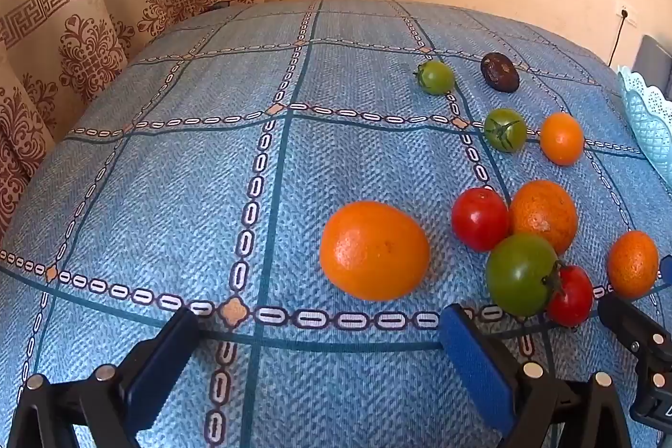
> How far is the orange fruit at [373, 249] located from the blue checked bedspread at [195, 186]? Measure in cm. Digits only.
10.7
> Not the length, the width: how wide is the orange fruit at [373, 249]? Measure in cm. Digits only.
4.1
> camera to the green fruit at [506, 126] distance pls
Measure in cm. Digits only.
14.7
